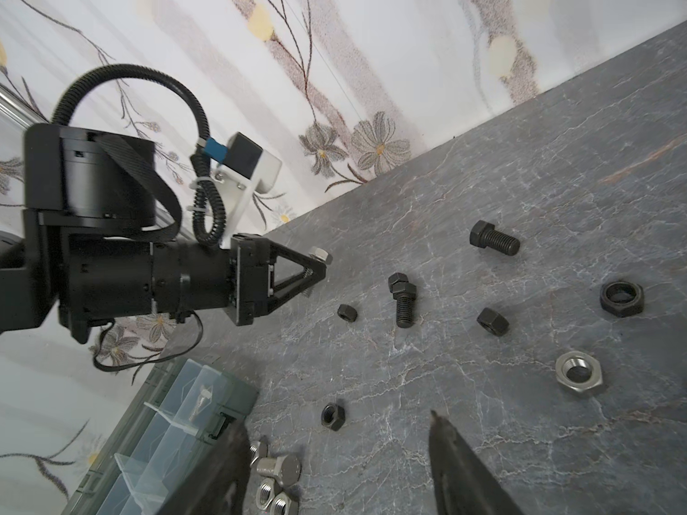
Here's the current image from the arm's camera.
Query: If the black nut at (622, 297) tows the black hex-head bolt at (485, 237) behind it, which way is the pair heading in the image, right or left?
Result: right
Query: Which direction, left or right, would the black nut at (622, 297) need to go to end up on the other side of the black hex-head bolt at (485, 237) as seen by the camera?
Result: left
